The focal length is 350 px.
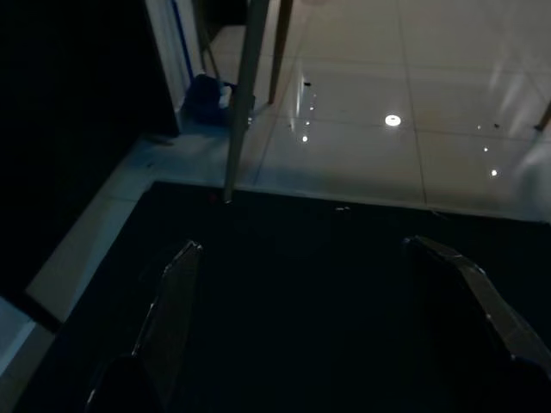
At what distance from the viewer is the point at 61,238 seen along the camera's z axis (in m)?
1.030

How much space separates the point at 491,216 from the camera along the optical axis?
41.75 inches

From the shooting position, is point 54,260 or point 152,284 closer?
point 152,284

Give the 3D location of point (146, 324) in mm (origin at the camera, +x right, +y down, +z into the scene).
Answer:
(-27, 24, 72)

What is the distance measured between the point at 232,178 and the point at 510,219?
0.839 metres

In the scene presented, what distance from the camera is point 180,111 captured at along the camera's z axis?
4.355ft

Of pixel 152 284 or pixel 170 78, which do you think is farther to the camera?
pixel 170 78

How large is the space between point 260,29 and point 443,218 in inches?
28.99

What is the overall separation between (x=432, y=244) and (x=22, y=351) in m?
0.952

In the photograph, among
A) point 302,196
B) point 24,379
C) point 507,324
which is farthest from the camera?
point 302,196

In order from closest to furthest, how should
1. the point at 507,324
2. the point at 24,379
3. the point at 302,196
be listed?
the point at 507,324 < the point at 24,379 < the point at 302,196

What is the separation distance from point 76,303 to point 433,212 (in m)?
1.032

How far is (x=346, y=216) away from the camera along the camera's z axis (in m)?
1.069

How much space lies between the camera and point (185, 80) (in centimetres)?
133.8

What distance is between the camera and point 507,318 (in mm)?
72

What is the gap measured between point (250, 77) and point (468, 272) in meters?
0.865

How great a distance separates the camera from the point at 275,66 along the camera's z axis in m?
1.355

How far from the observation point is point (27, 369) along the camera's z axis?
0.788m

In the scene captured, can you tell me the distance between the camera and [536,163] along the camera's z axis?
1.224 m

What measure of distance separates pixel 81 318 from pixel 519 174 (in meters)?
1.391

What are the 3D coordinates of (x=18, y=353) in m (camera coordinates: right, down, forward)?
(-0.566, 0.316, 0.765)

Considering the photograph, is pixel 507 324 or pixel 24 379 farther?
pixel 24 379

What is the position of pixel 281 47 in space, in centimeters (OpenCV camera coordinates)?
(0.5, -58.0, 128.5)
